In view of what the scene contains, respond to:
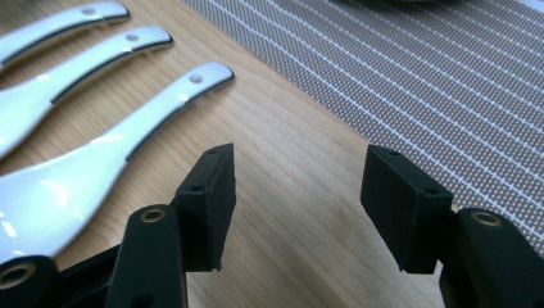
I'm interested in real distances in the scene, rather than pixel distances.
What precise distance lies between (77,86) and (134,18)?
62mm

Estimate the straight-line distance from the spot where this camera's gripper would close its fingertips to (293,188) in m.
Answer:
0.013

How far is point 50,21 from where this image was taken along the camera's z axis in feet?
0.487

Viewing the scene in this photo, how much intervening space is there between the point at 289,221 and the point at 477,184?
0.086m

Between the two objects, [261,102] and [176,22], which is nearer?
[261,102]

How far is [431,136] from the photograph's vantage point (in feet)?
0.439

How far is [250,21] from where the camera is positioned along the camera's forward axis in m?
0.168

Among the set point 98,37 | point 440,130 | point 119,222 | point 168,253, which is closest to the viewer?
point 168,253

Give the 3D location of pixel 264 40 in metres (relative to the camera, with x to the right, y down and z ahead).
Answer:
(-0.004, -0.065, 0.160)

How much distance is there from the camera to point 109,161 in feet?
0.373

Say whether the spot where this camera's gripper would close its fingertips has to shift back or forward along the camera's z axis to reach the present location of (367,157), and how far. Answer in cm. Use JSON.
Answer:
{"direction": "back", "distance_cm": 1.8}

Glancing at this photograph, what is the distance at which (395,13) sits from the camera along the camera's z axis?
0.173 m

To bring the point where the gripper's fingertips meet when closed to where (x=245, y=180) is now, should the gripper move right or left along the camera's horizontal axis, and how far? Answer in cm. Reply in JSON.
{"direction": "left", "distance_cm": 2.0}

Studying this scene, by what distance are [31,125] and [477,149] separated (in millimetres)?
205

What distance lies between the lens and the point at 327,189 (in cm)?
12.2

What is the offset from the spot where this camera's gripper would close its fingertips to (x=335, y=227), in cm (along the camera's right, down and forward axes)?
(1.7, 2.4, 0.2)

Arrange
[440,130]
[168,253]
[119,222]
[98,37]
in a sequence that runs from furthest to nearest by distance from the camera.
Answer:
1. [98,37]
2. [440,130]
3. [119,222]
4. [168,253]

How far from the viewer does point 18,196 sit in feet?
0.342

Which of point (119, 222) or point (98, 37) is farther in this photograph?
point (98, 37)

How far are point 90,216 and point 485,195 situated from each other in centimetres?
16.4

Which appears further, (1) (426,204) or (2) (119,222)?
(2) (119,222)

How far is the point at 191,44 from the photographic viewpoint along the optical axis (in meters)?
0.159

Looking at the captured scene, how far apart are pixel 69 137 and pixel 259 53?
4.11 inches

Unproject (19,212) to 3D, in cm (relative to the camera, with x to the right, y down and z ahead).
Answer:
(-9.3, 2.2, 10.2)

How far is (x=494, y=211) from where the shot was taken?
0.119 metres

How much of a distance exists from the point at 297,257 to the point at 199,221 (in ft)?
0.176

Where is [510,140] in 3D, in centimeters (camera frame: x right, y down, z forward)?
(11.5, -0.6, 13.3)
